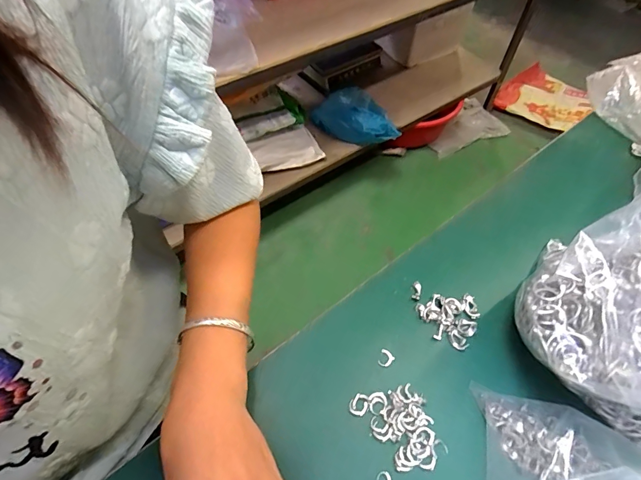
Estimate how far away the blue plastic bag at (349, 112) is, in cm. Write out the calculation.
Edges: (331, 93), (382, 143)
Physical span ≈ 22.9 cm
Span in the image = √((382 − 331)² + (143 − 93)²) = 71 px
Focal length ≈ 380 px
Distance = focal length × physical span ÷ span in the image = 380 × 22.9 ÷ 71 = 122.6 cm
